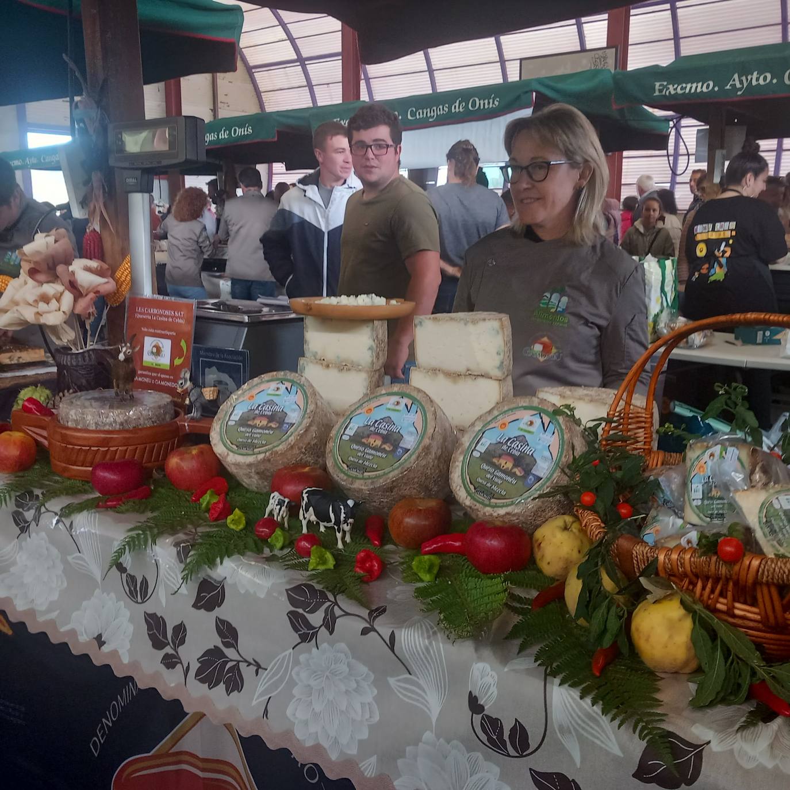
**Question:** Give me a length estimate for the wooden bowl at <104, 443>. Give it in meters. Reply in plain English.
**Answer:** Along its longest axis, the wooden bowl at <104, 443> measures 0.330 m.

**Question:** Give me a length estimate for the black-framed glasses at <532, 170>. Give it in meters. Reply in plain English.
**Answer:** Along its longest axis, the black-framed glasses at <532, 170> measures 0.143 m.

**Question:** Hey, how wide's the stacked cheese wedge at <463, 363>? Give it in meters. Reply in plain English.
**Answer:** The stacked cheese wedge at <463, 363> is approximately 0.177 m in width.

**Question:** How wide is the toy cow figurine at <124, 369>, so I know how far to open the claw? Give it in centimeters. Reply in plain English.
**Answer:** The true width of the toy cow figurine at <124, 369> is 4.7 cm.

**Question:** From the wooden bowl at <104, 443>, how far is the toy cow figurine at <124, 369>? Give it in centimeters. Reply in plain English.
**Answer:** Measured in 3D, the distance from the wooden bowl at <104, 443> to the toy cow figurine at <124, 369> is 14.0 cm.

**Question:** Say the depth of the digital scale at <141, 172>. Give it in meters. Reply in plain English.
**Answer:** The range from the camera to the digital scale at <141, 172> is 2.317 m.

